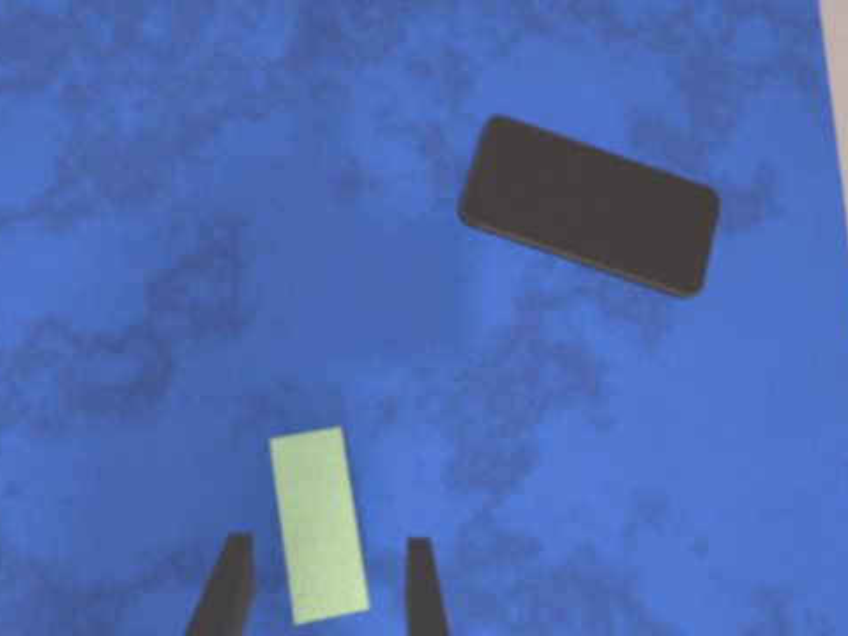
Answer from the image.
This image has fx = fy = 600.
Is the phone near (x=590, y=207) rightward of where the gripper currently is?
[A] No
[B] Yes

[B] Yes

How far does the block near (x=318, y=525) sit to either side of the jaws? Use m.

left by 0.014 m

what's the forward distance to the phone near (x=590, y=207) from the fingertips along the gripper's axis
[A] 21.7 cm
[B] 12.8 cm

[A] 21.7 cm

